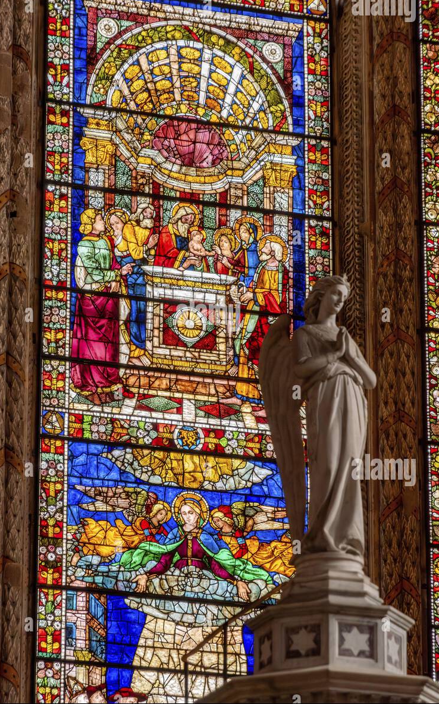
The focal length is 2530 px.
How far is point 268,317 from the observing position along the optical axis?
1674 cm

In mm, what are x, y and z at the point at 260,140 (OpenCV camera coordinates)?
(281, -1435, 17215)

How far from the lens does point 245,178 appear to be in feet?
55.9

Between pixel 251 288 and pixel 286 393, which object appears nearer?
pixel 286 393

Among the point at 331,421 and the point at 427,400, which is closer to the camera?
the point at 331,421

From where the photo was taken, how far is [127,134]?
1688 centimetres

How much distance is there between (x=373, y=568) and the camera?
16.1m

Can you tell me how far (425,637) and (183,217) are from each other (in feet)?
10.5

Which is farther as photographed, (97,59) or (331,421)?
(97,59)

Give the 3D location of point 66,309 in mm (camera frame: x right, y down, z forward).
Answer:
(-986, -272, 16307)

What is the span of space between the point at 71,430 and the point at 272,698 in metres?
4.07

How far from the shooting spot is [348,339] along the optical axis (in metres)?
13.3

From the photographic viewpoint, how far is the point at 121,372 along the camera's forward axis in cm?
1625

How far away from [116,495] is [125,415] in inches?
21.7

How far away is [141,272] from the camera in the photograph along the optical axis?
651 inches

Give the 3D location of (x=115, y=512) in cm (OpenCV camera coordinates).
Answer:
(-65, 100, 1582)

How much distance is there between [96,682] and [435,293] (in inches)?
145

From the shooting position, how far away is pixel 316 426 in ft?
42.8

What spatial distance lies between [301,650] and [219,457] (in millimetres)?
3925

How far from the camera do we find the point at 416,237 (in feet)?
56.1

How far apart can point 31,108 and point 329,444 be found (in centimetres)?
439
